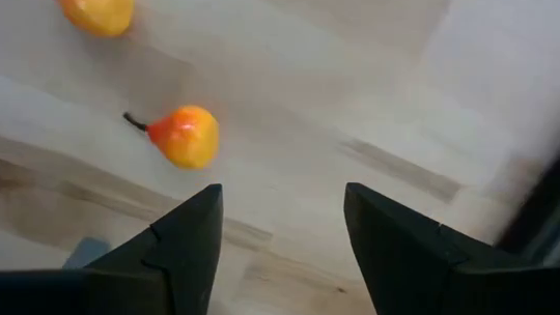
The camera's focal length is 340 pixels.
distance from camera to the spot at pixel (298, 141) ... 20 cm
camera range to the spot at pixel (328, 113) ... 19 cm
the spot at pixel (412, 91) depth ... 20 cm
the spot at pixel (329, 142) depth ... 20 cm
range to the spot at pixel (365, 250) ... 9 cm
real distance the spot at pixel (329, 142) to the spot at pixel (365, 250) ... 11 cm
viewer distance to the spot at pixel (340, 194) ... 21 cm
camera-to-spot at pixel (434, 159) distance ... 21 cm
